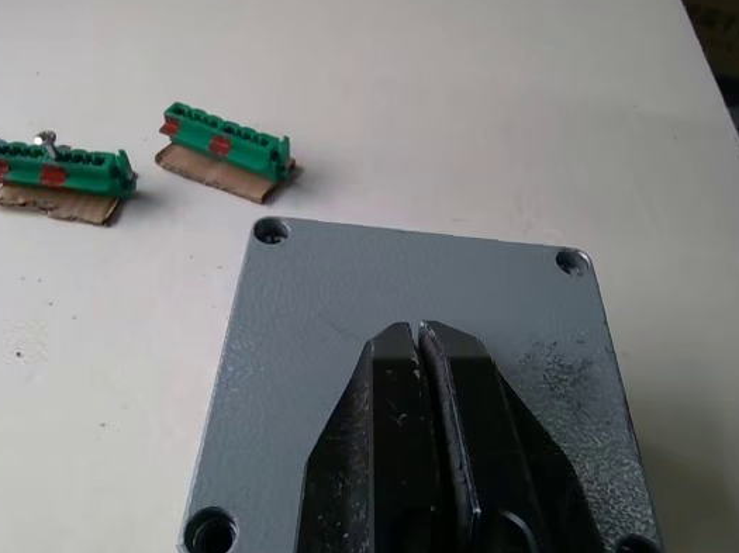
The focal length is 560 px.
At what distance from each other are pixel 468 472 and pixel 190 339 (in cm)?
12.7

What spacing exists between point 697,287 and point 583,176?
0.07 m

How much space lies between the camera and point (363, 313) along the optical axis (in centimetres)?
11.4

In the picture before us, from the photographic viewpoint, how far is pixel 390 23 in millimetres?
296

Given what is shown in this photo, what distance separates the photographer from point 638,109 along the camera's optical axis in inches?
10.91

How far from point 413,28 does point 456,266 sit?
0.21 metres

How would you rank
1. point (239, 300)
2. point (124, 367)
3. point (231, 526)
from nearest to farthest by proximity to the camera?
point (231, 526) → point (239, 300) → point (124, 367)

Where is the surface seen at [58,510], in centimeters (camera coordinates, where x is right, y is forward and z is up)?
(-7.8, 13.5, -5.9)

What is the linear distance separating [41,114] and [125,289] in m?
0.10

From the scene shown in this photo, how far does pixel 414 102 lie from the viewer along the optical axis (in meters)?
0.26

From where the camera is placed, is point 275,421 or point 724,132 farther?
point 724,132

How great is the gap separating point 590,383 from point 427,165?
0.14m

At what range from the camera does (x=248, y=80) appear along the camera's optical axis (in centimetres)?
25.3

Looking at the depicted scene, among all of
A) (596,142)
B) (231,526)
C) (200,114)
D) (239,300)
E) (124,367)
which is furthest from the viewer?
(596,142)

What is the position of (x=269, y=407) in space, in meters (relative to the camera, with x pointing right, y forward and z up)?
(-0.018, 0.099, -0.024)

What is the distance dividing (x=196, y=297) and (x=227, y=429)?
91mm

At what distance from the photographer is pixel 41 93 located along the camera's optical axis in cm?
23.2

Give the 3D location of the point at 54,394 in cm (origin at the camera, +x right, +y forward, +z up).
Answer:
(-8.9, 15.4, -3.3)

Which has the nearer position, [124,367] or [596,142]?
[124,367]

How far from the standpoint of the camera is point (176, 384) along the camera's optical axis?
16.0 cm

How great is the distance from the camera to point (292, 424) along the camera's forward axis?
9.7 centimetres

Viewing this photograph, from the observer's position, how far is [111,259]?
7.31 inches
